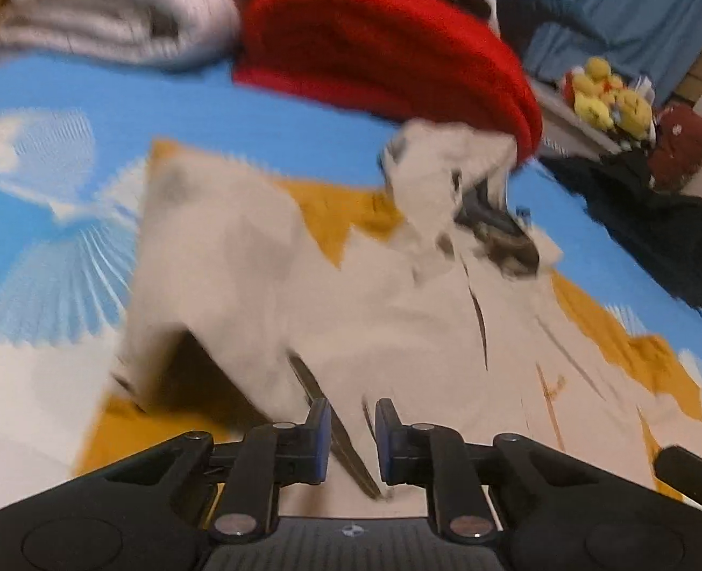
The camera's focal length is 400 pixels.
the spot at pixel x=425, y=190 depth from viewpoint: 414 mm.
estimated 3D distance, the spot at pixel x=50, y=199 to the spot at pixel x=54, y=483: 266 mm.
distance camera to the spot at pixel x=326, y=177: 482 mm.
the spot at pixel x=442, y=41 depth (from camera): 525 mm.
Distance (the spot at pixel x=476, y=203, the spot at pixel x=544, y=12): 537 mm.
